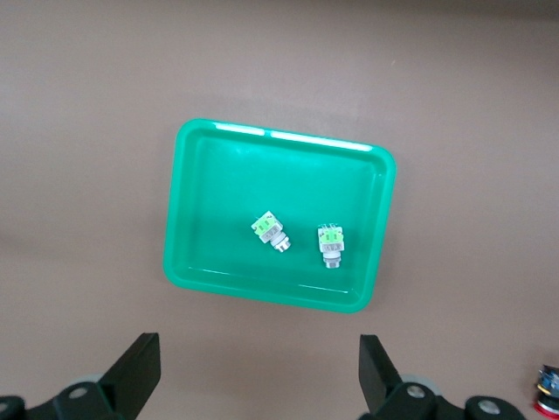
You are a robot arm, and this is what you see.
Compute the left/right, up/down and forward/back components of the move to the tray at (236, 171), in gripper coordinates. 6.3 cm to the left, 9.7 cm up, 38.3 cm forward
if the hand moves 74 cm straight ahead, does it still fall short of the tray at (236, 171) no
